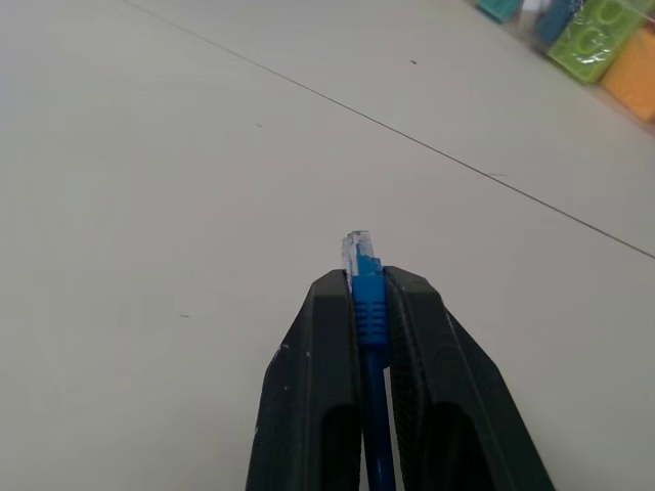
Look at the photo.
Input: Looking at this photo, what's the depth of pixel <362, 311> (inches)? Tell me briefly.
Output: Around 3.3 in.
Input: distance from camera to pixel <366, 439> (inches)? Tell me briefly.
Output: Roughly 3.0 in.
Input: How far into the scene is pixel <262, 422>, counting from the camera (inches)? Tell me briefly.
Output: Estimated at 2.4 in.
